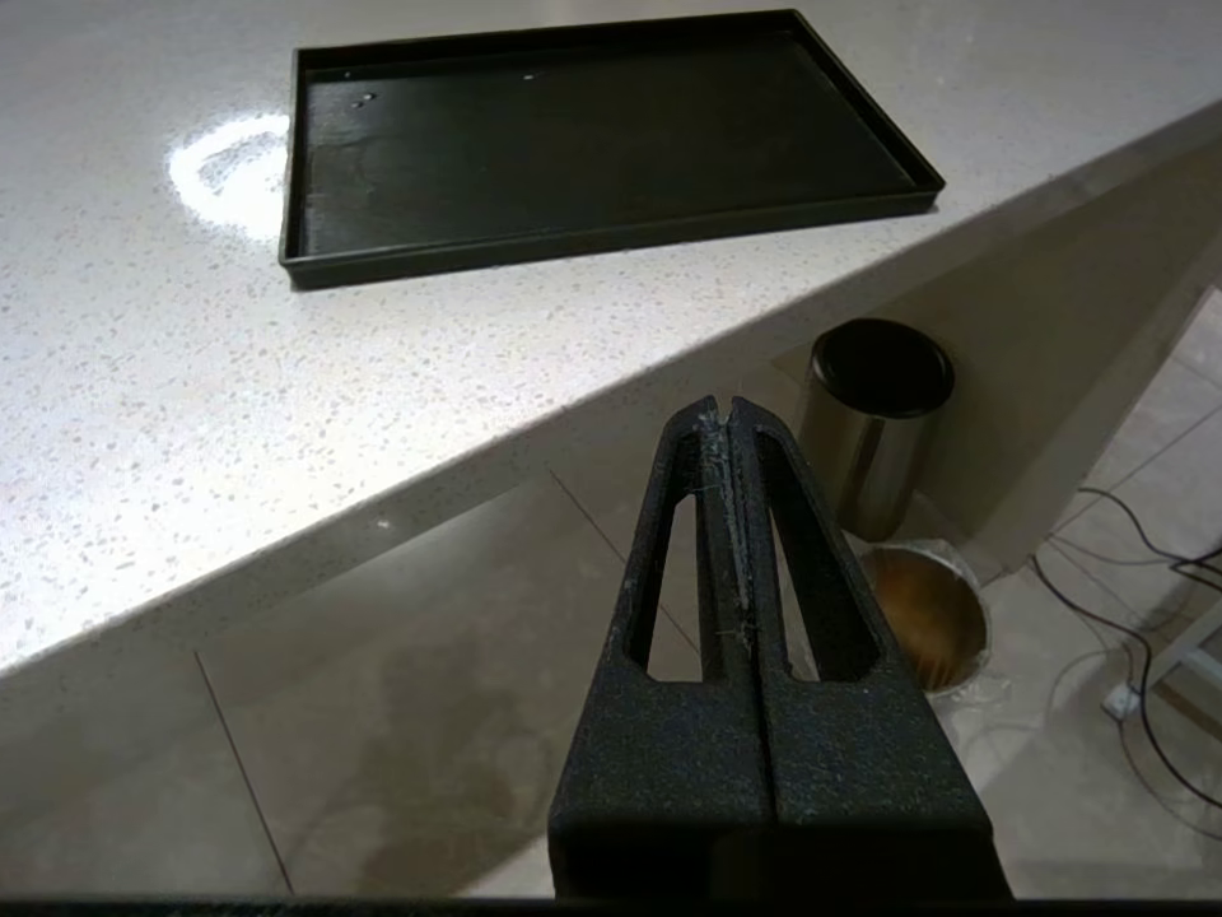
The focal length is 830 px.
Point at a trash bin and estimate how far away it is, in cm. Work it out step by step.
Pixel: (875, 396)
Opposite edges: (801, 400), (925, 448)
Apparent size = sqrt((925 - 801)^2 + (448 - 400)^2) = 133 px
Real size ≈ 19.1 cm
Depth = focal length * real size / apparent size = 830 * 19.1 / 133 = 119.2 cm
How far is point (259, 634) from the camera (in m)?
1.221
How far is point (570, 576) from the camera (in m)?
1.307
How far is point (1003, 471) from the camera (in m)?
1.262
